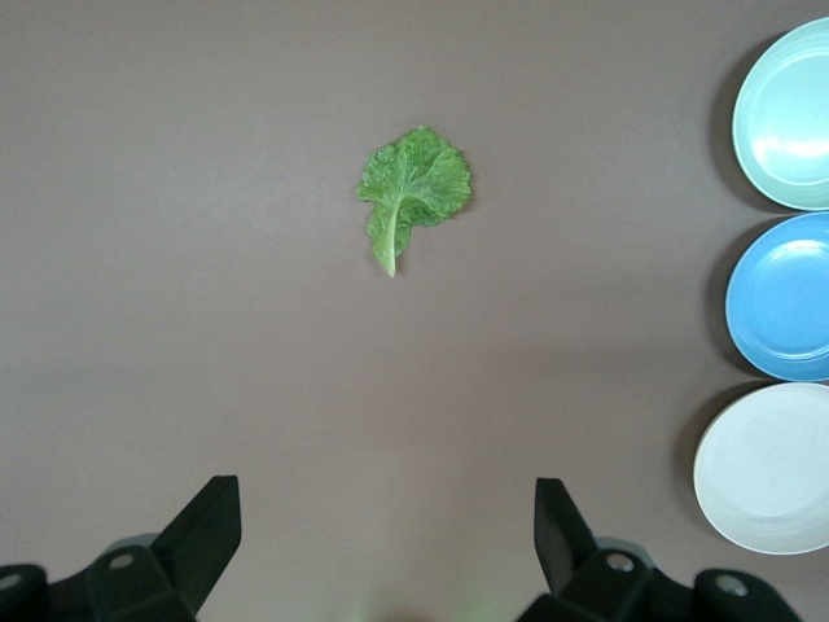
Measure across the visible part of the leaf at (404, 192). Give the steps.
Real span ≈ 13.9 cm
Edges: (366, 230), (451, 147)
Span in the image = sqrt((451 - 366)^2 + (230 - 147)^2) = 119 px
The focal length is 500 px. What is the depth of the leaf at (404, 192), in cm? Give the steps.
Depth = focal length * real span / span in the image = 500 * 13.9 / 119 = 58.4 cm
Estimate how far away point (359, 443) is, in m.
0.659
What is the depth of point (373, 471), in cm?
66.4
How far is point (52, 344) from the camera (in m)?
0.660
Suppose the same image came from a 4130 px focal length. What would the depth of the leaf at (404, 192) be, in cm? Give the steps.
Depth = focal length * real span / span in the image = 4130 * 13.9 / 119 = 482.4 cm
